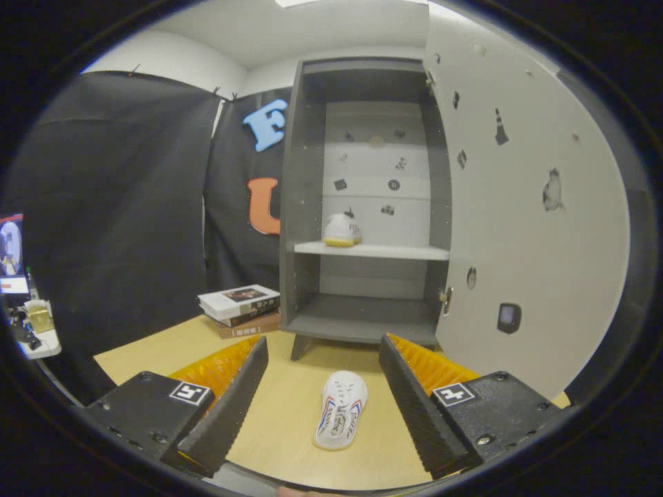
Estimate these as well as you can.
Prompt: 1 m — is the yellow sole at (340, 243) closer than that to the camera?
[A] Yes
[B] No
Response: A

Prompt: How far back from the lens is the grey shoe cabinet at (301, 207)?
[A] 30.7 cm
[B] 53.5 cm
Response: B

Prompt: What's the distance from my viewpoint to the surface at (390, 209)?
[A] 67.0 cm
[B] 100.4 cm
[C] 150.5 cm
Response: A

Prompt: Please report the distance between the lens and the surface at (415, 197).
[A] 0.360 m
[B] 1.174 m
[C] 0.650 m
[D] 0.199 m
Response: C

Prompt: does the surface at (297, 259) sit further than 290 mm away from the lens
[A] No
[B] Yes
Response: B

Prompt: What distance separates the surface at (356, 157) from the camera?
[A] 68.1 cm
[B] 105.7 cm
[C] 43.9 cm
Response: A

